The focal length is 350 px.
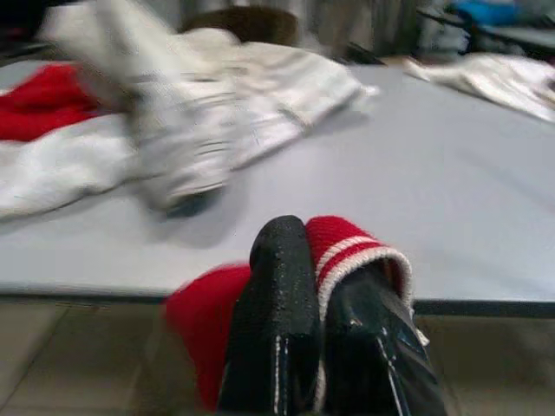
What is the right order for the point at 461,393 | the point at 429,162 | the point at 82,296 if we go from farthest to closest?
the point at 461,393 → the point at 429,162 → the point at 82,296

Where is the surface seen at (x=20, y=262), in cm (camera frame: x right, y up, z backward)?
(-18.2, -3.7, -24.6)

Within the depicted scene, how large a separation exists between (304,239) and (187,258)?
0.19 m

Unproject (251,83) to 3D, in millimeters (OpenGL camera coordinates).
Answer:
(-35, 162, -449)

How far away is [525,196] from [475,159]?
74mm

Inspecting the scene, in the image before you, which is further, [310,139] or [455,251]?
[310,139]

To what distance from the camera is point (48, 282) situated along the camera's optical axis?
0.758 ft

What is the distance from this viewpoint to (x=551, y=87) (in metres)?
0.53

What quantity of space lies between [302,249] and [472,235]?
24.5cm

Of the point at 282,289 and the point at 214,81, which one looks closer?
the point at 282,289

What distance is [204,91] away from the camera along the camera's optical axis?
0.937 ft

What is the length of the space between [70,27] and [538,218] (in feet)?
1.38

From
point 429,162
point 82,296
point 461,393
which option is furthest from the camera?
point 461,393

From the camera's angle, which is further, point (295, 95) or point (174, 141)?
point (295, 95)

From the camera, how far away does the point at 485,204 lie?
302mm

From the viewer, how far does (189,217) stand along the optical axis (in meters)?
0.29

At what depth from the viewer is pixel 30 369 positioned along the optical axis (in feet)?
2.84

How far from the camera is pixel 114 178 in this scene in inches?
11.37

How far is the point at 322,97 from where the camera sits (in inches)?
17.73

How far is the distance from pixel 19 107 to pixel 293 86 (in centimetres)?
30.8

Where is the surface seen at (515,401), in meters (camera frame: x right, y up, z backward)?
(0.566, -0.456, -0.826)

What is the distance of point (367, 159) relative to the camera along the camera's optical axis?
36.9 cm

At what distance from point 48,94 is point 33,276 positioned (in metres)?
0.21
